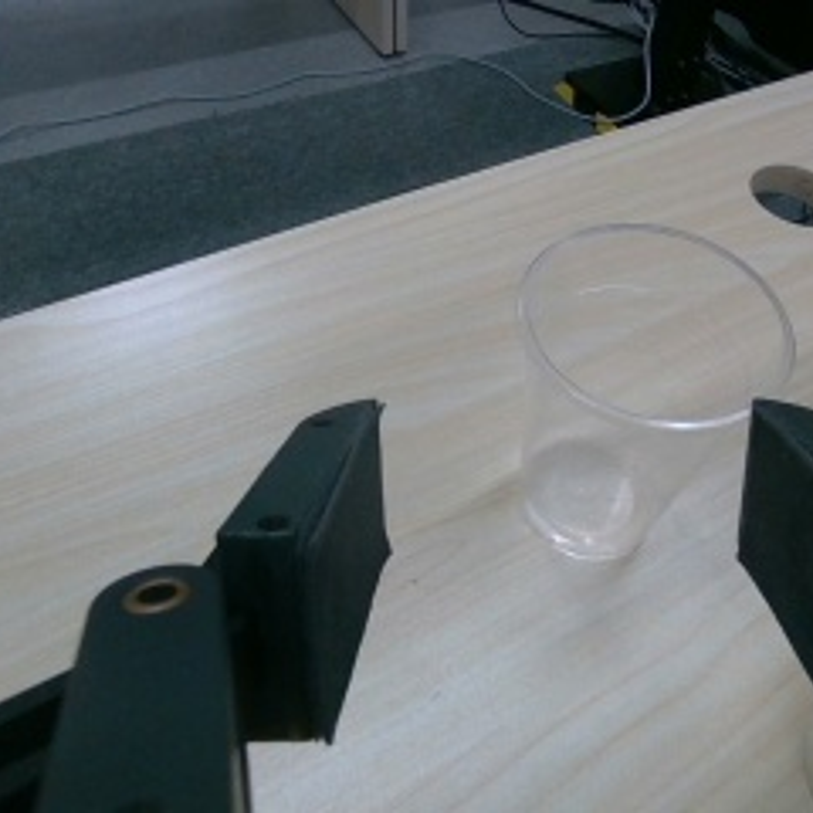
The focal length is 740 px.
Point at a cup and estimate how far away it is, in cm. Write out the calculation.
Location: (658, 340)
Edges: (655, 224), (660, 508)
Apparent size = sqrt((660 - 655)^2 + (508 - 224)^2) = 284 px
True size ≈ 8.1 cm
Depth = focal length * true size / apparent size = 740 * 8.1 / 284 = 21.1 cm
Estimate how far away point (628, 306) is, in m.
0.225
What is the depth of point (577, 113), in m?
1.549
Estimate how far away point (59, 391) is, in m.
0.264
